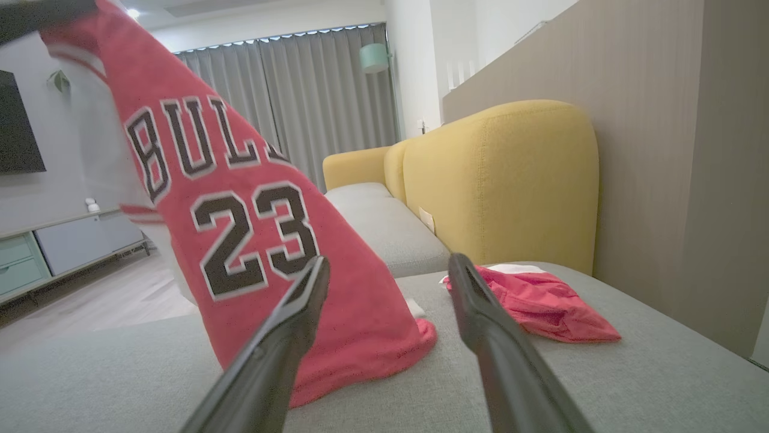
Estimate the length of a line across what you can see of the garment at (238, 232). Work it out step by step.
Actual size ≈ 38.6 cm
Edges: (74, 23), (356, 381)
Size in the image = √((356 - 74)² + (381 - 23)²) = 456 px
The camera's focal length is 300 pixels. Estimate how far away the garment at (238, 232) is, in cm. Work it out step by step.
Distance from the camera = focal length × actual size / size in the image = 300 × 38.6 / 456 = 25.4 cm
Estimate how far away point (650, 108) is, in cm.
53.8
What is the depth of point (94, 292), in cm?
194.1
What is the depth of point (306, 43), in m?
3.480
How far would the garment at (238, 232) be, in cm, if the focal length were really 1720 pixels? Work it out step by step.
Distance from the camera = focal length × actual size / size in the image = 1720 × 38.6 / 456 = 145.6 cm
